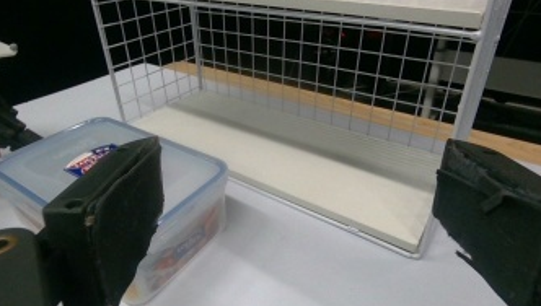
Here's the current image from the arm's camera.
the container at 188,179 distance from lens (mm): 283
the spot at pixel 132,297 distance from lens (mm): 256
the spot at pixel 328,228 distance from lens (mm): 335
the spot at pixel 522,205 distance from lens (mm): 69
